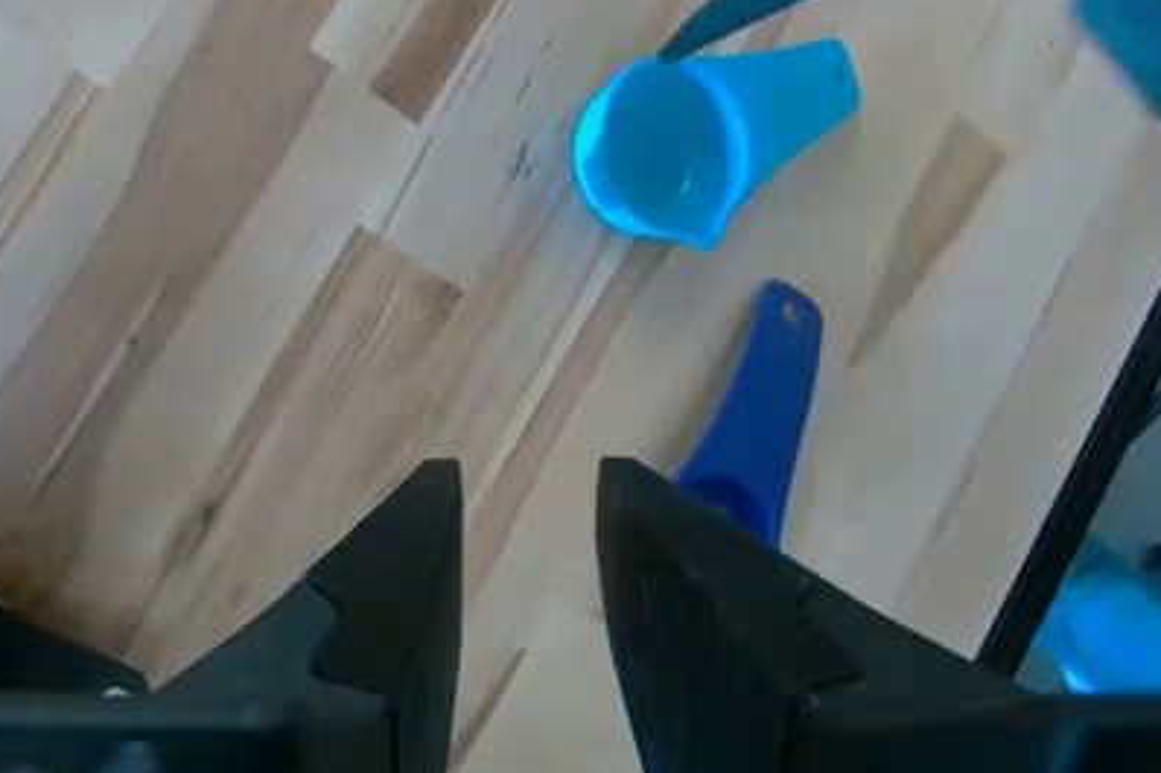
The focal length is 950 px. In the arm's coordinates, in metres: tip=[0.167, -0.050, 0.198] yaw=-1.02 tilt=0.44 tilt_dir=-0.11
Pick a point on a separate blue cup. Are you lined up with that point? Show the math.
Separate blue cup: pixel (695, 123)
Spot straight below the gripper: (309, 394)
Offset right in the image ≈ 0.125 m
Offset up in the image ≈ 0.090 m
Image right, in the arm's axes = (cos(yaw), sin(yaw)) = (cos(-1.02), sin(-1.02)) = (0.523, -0.852)
Image up, in the arm's axes = (-sin(yaw), cos(yaw)) = (0.852, 0.523)
Move = offset right * image right + offset up * image up = 0.125 * (0.523, -0.852) + 0.090 * (0.852, 0.523) = (0.142, -0.059) m
Target = tip + move = (0.167, -0.050) + (0.142, -0.059) = (0.309, -0.109) m
Length of the move = sqrt(0.142^2 + (-0.059)^2) = 0.154 m
Lined up (within 0.02 m)? 0.154 >= 0.02, so no
